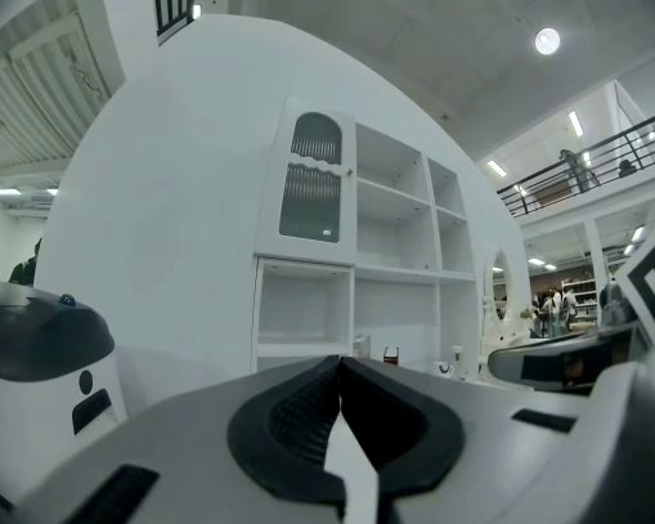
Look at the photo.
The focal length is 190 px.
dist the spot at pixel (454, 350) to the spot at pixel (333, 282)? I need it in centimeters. About 73.5 cm
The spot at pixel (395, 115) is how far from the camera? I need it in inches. About 50.8 in
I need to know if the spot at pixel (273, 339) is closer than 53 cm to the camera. No
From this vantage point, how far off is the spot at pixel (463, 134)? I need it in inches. About 165.4 in
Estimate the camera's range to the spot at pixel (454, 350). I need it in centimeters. About 82.6 cm
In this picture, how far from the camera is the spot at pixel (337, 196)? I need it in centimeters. About 61.5 cm
